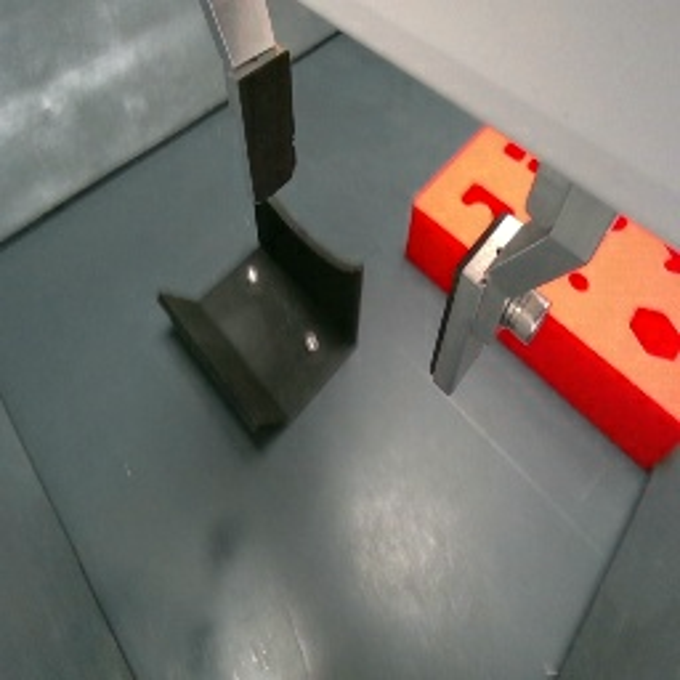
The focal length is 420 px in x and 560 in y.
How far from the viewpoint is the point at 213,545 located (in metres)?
0.277

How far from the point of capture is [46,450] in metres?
0.304

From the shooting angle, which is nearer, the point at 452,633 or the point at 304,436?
the point at 452,633

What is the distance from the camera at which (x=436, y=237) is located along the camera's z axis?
350 millimetres

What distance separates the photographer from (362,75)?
0.525 m

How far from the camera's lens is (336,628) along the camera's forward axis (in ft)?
0.842

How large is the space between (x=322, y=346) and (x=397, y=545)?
0.127 metres

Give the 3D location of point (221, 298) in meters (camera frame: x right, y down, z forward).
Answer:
(-0.095, -0.027, 0.357)

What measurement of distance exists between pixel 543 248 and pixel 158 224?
389 mm

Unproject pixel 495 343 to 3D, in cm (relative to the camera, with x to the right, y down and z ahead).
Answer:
(13.8, 0.3, 35.1)

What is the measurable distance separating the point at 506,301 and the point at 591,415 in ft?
0.875

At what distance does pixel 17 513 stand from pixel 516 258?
31.0cm

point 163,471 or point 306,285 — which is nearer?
point 163,471

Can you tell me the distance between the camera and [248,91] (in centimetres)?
14.6

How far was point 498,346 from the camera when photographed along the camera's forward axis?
34.9 centimetres

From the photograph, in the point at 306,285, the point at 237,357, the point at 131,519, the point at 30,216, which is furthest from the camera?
the point at 30,216

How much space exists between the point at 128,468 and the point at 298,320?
0.154 meters

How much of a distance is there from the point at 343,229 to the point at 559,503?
0.253 m

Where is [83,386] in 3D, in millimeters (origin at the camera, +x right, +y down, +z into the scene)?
(-198, 28, 327)

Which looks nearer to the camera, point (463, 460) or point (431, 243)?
point (463, 460)

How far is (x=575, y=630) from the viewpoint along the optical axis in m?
0.258

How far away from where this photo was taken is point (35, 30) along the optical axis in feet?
1.300

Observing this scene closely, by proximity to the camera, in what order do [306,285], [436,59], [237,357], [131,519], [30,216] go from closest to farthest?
[436,59] → [131,519] → [237,357] → [306,285] → [30,216]
